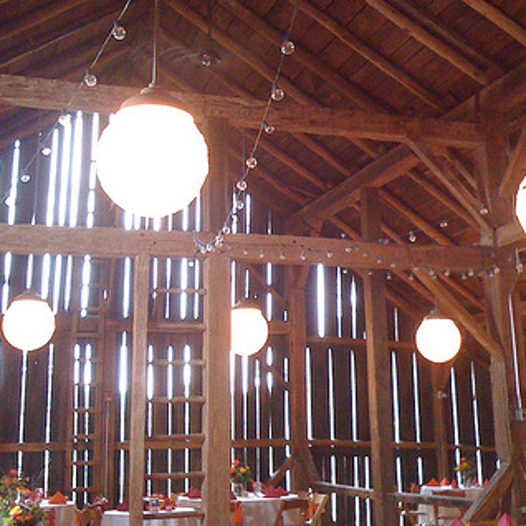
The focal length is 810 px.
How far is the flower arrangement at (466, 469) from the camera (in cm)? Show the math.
Edge pixels: (464, 457), (464, 486)
True size ≈ 38.2 cm
Apparent size = 486 − 457 = 29 px
Distance from the camera = focal length × true size / apparent size = 810 × 38.2 / 29 = 1067.0 cm
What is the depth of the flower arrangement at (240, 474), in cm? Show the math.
Edge pixels: (235, 459), (249, 489)
True size ≈ 41.6 cm
Apparent size = √((249 − 235)² + (489 − 459)²) = 33 px
Distance from the camera = focal length × true size / apparent size = 810 × 41.6 / 33 = 1021.1 cm
